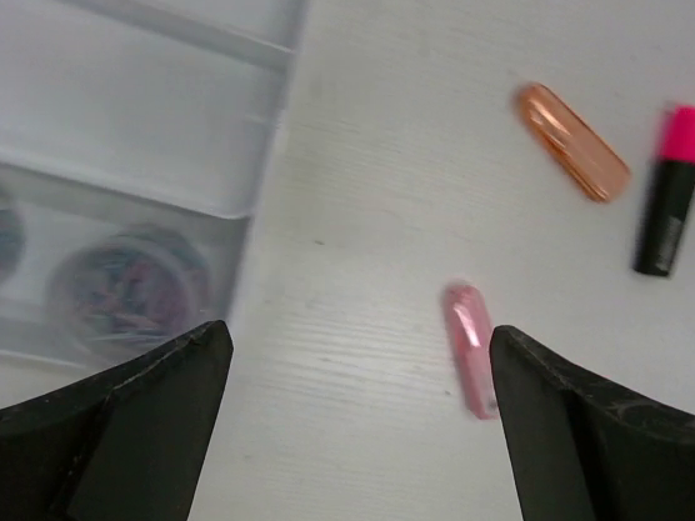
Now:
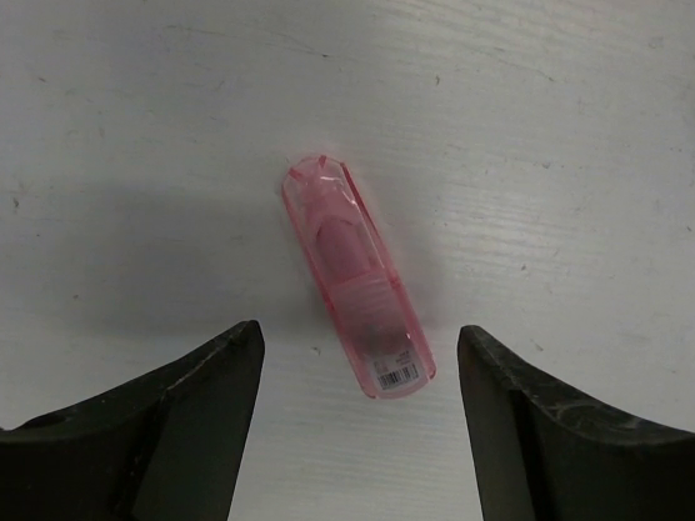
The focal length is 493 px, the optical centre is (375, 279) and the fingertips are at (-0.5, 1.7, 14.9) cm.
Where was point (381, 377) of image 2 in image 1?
[487, 407]
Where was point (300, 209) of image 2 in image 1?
[453, 311]
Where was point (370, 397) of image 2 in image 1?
[479, 419]
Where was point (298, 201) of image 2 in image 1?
[452, 307]
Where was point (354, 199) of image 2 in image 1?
[480, 310]
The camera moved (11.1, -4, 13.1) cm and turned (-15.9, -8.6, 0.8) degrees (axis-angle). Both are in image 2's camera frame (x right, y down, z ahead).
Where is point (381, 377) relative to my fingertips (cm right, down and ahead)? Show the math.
Match in image 1: (487, 407)
Lens distortion: small
With the camera's turn undone = (487, 407) rotated by (15.9, 8.6, -0.8) degrees = (564, 268)
Parallax in x = 564 − 381 = 183 px
Pixels from centre = 564 − 375 = 189 px
Depth = (focal length × move right − pixels from centre × move ahead) ÷ parallax = (493 × 11.1 − 189 × 13.1) ÷ 183 = (5472.3 − 2475.9) ÷ 183 = 2996.4 ÷ 183 = 16.4 cm
Right of the camera = (x − centre x) × depth ÷ focal length = (381 − 375) × 16.4 ÷ 493 = 0.2 cm
Down from the camera = (y − centre y) × depth ÷ focal length = (377 − 279) × 16.4 ÷ 493 = 3.3 cm
From the fingertips = (right, down, depth) − fingertips = (0.2, 3.3, 16.4) − (-0.5, 1.7, 14.9) = (0.7, 1.6, 1.5) cm
Between the fingers? no
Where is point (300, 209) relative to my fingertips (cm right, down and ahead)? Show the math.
Match in image 1: (453, 311)
Lens distortion: small
With the camera's turn undone = (453, 311) rotated by (15.9, 8.6, -0.8) degrees = (534, 169)
Parallax in x = 534 − 300 = 234 px
Pixels from centre = 534 − 375 = 159 px
Depth = (focal length × move right − pixels from centre × move ahead) ÷ parallax = (493 × 11.1 − 159 × 13.1) ÷ 234 = (5472.3 − 2082.9) ÷ 234 = 3389.4 ÷ 234 = 14.5 cm
Right of the camera = (x − centre x) × depth ÷ focal length = (300 − 375) × 14.5 ÷ 493 = -2.2 cm
Down from the camera = (y − centre y) × depth ÷ focal length = (209 − 279) × 14.5 ÷ 493 = -2.1 cm
From the fingertips = (right, down, depth) − fingertips = (-2.2, -2.1, 14.5) − (-0.5, 1.7, 14.9) = (-1.7, -3.8, -0.4) cm
Between the fingers? no
